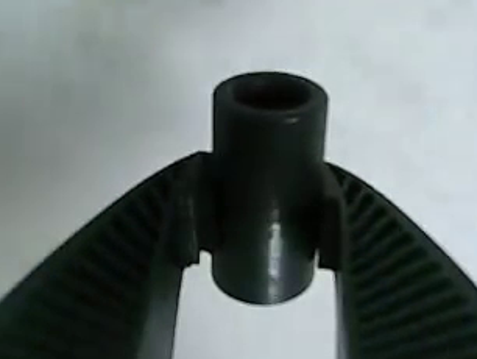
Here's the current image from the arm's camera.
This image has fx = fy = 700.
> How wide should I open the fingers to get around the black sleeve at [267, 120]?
roughly 2.1cm
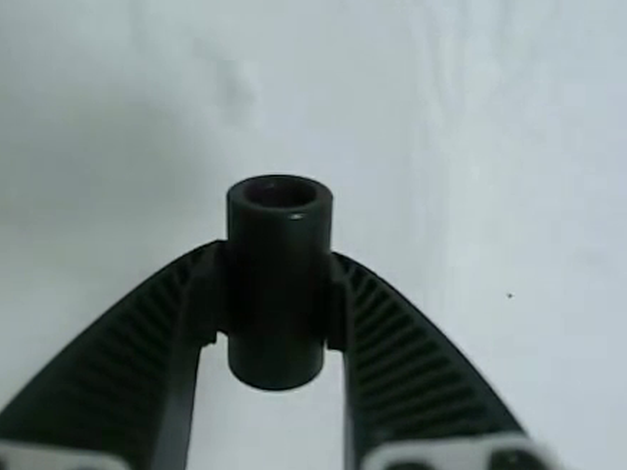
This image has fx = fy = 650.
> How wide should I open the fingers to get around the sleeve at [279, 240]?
roughly 2.0cm
